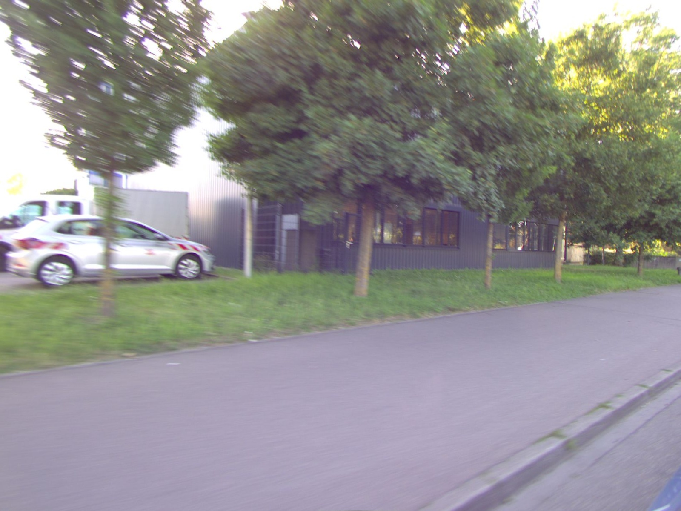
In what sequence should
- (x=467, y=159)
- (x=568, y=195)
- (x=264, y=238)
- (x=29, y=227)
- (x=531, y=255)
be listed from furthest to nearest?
(x=531, y=255) → (x=568, y=195) → (x=264, y=238) → (x=29, y=227) → (x=467, y=159)

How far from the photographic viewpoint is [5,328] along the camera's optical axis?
5.21 metres

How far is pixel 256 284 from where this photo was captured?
8.70 m

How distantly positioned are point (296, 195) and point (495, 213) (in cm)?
553

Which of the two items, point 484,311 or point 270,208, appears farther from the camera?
point 270,208

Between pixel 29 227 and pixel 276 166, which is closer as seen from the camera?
pixel 276 166

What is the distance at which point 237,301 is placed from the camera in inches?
298

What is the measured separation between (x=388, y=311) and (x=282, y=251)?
5.47 metres

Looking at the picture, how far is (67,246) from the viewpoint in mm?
8708

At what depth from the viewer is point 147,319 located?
5.87 meters

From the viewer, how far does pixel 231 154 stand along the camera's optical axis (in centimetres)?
809

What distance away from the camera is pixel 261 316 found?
6.61m

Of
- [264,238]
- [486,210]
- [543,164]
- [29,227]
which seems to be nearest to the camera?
[29,227]

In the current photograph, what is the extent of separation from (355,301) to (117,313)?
13.3 ft

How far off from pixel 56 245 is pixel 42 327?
3862 millimetres

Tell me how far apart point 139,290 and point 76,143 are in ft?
10.6

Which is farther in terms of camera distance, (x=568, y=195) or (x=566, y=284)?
(x=568, y=195)

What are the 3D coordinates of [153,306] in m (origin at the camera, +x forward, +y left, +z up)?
(6.62, 2.86, -0.75)

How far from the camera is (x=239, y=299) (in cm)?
769

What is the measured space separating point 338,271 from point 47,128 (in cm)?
811

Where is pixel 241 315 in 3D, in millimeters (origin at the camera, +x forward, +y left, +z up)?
(6634, 1529, -890)

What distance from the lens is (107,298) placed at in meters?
7.11

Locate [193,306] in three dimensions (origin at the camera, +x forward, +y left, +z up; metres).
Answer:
(6.71, 2.28, -0.76)
